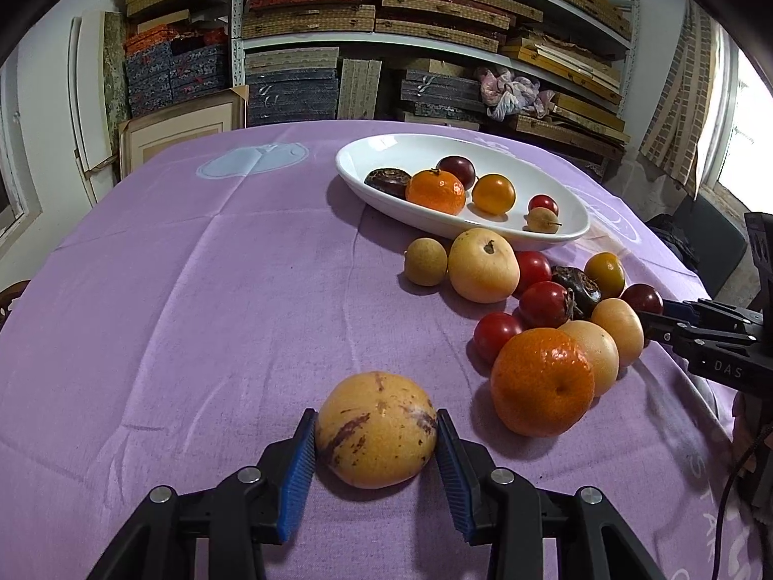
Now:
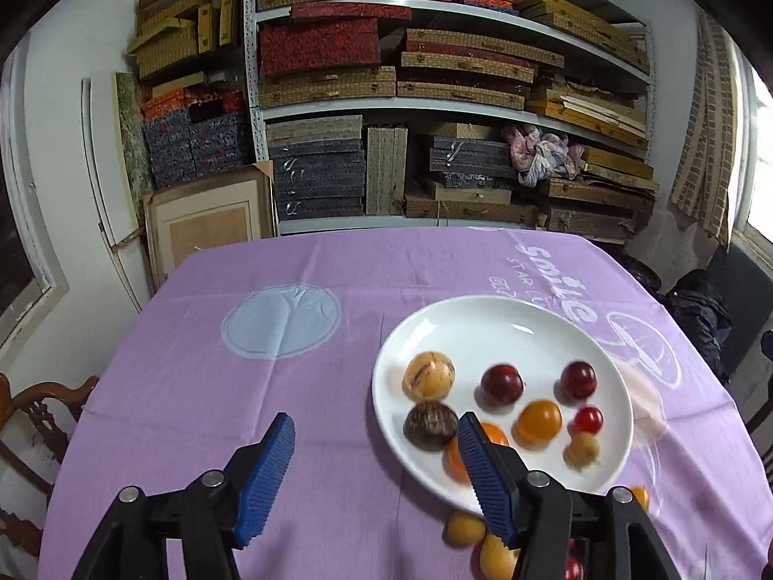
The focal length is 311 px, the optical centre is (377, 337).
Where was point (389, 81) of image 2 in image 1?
[368, 18]
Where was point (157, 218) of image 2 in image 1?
[131, 144]
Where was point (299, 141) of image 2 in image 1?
[276, 69]
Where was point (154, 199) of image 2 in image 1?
[130, 125]
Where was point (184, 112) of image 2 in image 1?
[166, 45]
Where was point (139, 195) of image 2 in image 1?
[115, 124]
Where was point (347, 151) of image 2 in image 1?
[322, 78]
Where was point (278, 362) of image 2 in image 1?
[249, 175]
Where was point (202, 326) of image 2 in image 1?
[178, 173]
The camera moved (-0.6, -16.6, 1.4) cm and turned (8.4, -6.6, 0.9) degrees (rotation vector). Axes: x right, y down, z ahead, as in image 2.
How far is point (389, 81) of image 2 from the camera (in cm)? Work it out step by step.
Match in image 1: (368, 18)
Lens distortion: too large to triangulate
Depth ≈ 87.0 cm
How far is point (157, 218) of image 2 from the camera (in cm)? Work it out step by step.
Match in image 1: (131, 144)
Lens distortion: too large to triangulate
Depth ≈ 105.5 cm
